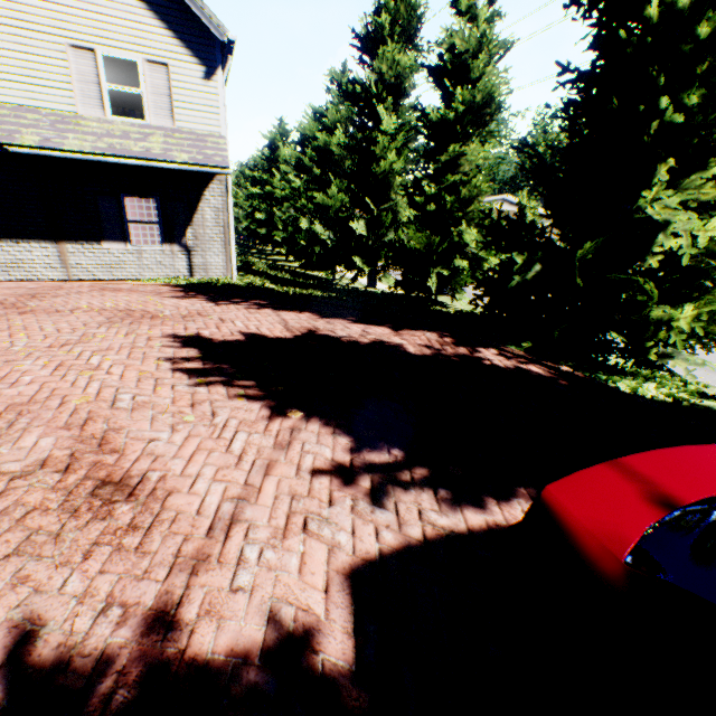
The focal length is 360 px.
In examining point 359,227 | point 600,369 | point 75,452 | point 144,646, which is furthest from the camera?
point 359,227

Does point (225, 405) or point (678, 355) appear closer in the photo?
point (225, 405)

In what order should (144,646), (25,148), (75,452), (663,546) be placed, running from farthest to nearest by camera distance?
(25,148) → (75,452) → (144,646) → (663,546)

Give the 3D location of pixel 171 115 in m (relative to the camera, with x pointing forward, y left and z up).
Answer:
(10.59, 5.51, 7.16)

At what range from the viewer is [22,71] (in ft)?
30.1

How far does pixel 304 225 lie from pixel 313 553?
24910 millimetres

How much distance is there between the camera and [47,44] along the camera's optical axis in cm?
917

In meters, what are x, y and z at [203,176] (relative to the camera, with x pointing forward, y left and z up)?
(11.41, 4.94, 5.80)

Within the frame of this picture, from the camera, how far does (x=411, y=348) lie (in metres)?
6.18

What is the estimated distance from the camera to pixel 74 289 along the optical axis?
978 centimetres

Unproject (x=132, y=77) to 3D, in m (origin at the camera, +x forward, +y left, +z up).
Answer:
(13.32, 8.39, 10.43)

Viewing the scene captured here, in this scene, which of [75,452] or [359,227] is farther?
[359,227]

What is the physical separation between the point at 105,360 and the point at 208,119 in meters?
9.65

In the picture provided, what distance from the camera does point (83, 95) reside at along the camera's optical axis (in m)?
9.73

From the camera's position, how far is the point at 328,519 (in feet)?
9.24

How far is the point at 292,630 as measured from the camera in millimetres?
2104

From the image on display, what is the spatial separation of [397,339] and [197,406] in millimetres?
3740

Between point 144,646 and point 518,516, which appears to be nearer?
point 144,646

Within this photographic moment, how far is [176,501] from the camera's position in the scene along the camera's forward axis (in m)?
2.73

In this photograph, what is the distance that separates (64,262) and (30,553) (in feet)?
38.5

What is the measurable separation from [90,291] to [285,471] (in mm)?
9411

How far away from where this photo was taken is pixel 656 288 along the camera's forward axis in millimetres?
6609

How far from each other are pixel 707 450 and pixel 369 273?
1612 centimetres
